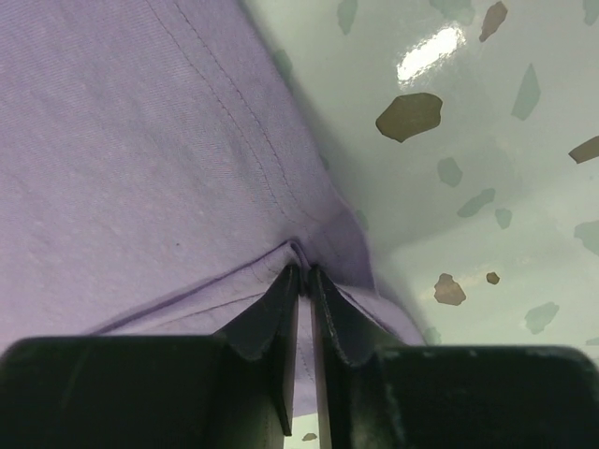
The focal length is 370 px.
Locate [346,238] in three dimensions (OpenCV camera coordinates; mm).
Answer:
(15, 3, 141)

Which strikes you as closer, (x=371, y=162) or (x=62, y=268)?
(x=371, y=162)

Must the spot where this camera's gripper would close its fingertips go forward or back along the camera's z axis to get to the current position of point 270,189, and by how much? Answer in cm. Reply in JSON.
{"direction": "back", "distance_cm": 1.8}

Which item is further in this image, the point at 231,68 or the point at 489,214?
the point at 489,214

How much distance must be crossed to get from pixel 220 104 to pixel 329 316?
0.071 meters

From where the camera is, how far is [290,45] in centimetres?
9.9

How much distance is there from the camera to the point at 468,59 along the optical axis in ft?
0.322

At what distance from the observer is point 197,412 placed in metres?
0.035

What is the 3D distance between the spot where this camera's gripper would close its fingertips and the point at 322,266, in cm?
0.9

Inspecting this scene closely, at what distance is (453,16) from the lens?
9.2 cm

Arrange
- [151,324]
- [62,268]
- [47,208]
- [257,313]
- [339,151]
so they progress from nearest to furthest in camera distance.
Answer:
[257,313], [339,151], [47,208], [62,268], [151,324]

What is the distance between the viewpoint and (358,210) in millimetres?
132

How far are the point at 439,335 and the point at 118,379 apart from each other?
16.7cm

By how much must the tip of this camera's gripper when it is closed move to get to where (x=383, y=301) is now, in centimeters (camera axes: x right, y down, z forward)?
(3.4, 1.2, 0.6)

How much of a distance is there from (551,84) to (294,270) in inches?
3.94

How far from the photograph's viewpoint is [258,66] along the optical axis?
0.103m

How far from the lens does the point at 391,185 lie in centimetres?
12.4

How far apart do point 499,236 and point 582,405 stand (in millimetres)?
115

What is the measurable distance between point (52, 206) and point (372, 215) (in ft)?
0.409

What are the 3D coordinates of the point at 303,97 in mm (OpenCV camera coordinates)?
(-1, -39, 108)

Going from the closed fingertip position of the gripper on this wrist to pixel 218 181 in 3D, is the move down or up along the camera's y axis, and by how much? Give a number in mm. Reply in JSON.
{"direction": "up", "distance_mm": 35}

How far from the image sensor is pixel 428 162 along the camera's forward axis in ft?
0.387

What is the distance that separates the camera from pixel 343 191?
127 mm

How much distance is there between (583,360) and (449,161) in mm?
93

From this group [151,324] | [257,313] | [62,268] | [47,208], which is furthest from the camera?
[151,324]

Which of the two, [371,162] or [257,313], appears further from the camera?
[371,162]

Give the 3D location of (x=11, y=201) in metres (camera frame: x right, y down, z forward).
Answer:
(-0.116, -0.011, 0.143)
